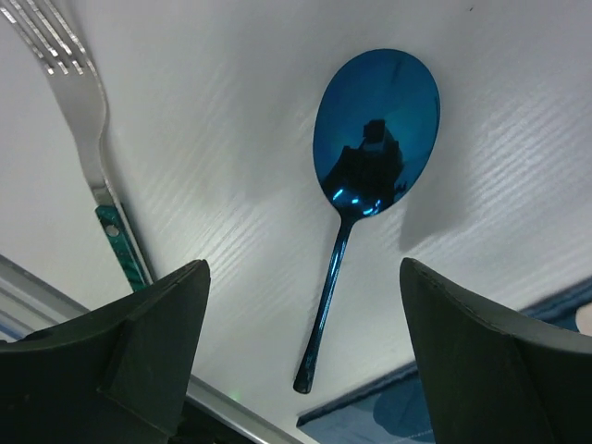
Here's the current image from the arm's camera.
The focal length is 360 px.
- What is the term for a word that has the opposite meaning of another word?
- Such a word is called an antonym.
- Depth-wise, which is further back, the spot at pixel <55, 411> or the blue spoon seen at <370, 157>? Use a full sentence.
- Looking at the spot at pixel <55, 411> and the blue spoon seen at <370, 157>, the one further back is the blue spoon seen at <370, 157>.
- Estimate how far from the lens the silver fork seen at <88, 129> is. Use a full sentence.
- From the viewpoint of this photo, the silver fork seen at <88, 129> is 157 mm away.
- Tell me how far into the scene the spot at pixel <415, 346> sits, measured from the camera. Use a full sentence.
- The distance between the lens and the spot at pixel <415, 346> is 130 mm.
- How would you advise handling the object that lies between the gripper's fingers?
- It should be grasped gently by its slender handle.
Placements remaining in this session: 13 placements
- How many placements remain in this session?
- There are 13 placements remaining.
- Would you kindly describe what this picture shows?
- A shiny blue spoon lies on a pale surface between two dark gripper fingers, with a green-handled fork to the left and part of a blue item at the lower right.
